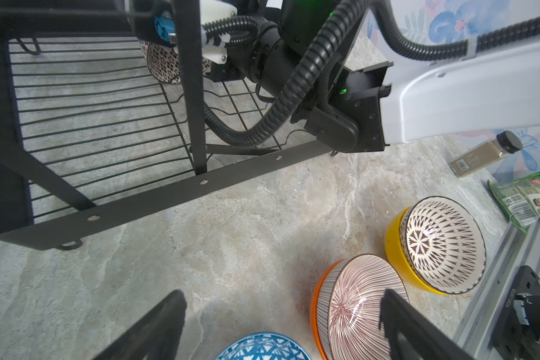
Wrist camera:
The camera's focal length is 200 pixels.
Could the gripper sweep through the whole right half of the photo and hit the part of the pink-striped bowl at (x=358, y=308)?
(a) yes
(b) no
(a) yes
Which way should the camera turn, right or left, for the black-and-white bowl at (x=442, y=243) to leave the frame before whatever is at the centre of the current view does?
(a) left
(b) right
(a) left
